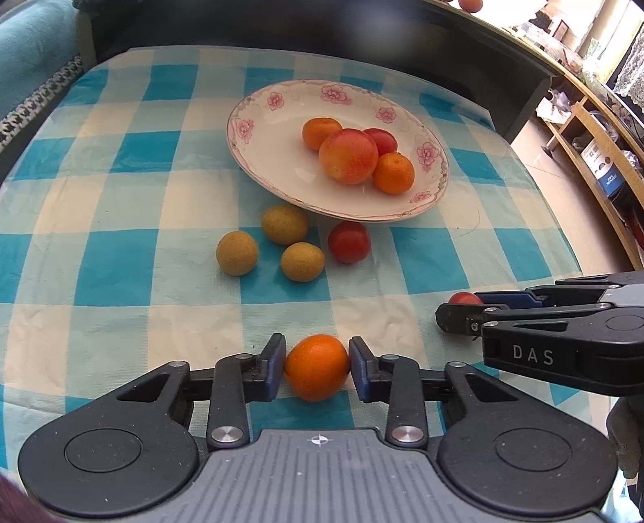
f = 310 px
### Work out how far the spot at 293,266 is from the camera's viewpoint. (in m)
That's 0.179 metres.

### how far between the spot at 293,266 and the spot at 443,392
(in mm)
Straight line: 114 millimetres.

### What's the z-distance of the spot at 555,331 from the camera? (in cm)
About 9.4 centimetres.

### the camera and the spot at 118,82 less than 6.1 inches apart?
no

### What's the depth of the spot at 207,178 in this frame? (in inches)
Roughly 8.6 inches from the viewpoint.

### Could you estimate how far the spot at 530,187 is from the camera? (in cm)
That's 30.5 centimetres.

